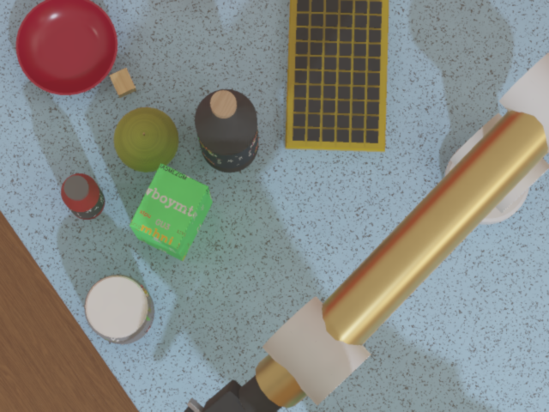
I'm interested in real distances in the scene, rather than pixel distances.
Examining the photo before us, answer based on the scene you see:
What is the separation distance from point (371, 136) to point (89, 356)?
1073 millimetres

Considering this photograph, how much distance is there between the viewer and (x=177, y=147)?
8.296 feet

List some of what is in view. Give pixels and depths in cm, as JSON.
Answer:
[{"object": "bowl", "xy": [66, 45], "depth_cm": 258.7}, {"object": "box", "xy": [171, 212], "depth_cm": 240.5}]

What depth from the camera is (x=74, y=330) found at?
11.388 ft

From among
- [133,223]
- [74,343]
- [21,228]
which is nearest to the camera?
[133,223]

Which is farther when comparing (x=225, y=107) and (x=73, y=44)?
(x=73, y=44)

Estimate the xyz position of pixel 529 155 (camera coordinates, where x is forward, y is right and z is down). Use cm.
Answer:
(216.9, 28.0, -5.5)

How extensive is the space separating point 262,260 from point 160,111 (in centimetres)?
23.3

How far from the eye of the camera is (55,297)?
11.412 feet

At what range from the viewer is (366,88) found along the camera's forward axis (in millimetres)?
2569

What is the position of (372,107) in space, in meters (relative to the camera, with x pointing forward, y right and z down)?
(2.563, 0.127, -0.127)

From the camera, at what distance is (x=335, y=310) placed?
2186mm

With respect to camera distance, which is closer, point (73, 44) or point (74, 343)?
point (73, 44)

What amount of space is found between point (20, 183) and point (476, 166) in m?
0.681

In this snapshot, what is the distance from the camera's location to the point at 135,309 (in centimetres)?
244.5

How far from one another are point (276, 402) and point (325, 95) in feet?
1.649

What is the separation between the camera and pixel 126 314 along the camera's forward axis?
96.24 inches

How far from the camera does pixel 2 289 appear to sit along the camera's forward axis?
3480 mm
